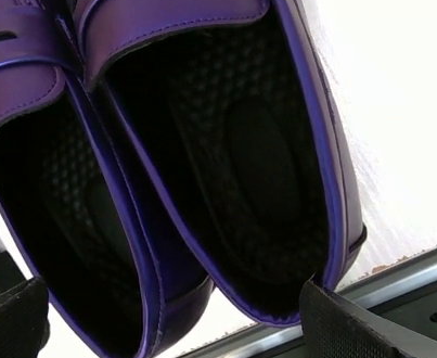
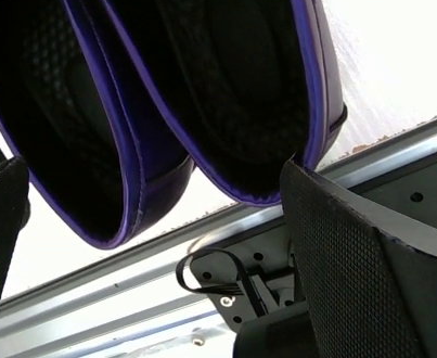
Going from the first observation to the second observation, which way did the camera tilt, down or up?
down
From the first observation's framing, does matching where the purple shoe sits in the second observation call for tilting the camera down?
yes
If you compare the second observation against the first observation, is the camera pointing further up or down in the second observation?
down
